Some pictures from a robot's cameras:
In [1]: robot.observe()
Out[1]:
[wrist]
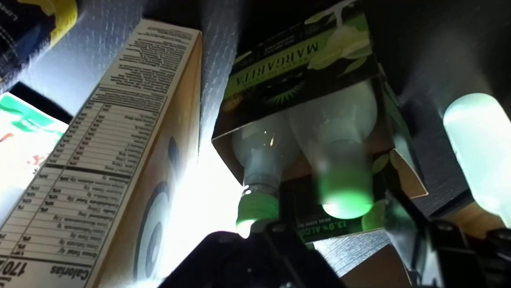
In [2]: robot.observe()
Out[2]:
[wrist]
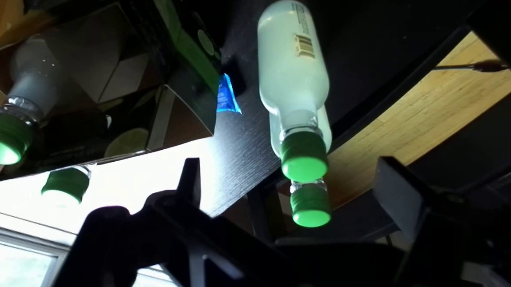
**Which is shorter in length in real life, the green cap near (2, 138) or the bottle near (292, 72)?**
the green cap

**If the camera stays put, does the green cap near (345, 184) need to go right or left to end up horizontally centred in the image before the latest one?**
left

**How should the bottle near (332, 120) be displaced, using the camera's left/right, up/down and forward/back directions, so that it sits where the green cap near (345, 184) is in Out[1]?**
right 0.2 centimetres, down 3.4 centimetres, back 2.8 centimetres

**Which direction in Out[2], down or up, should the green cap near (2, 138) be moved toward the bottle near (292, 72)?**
up

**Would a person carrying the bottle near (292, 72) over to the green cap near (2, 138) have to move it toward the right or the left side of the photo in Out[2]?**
left

